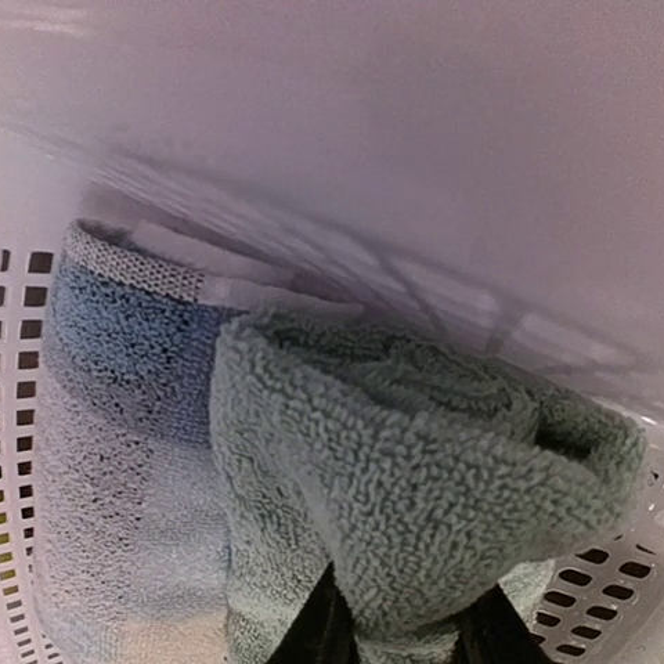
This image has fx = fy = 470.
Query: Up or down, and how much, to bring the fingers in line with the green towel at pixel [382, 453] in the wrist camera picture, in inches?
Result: 1.8 inches up
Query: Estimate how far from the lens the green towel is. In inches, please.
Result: Approx. 2.5 inches
